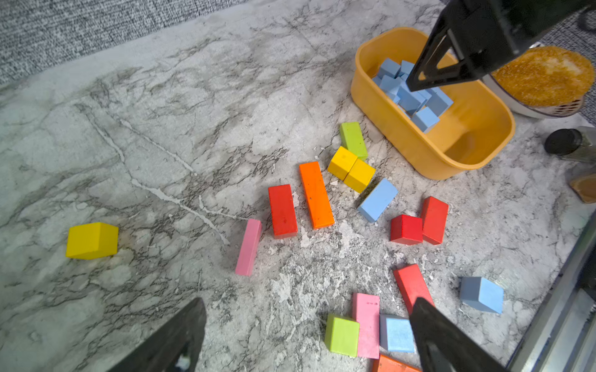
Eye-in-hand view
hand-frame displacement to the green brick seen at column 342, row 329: right: 3.9 centimeters, down: 13.1 centimeters, forward: 6.9 centimeters
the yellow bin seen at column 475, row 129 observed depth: 35.1 centimeters
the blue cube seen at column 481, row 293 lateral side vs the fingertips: right
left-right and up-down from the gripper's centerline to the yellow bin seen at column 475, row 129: right: 28.6 centimeters, up: 1.3 centimeters
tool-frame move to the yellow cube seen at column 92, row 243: left: 22.1 centimeters, down: 5.7 centimeters, forward: 10.7 centimeters
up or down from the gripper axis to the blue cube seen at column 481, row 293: down
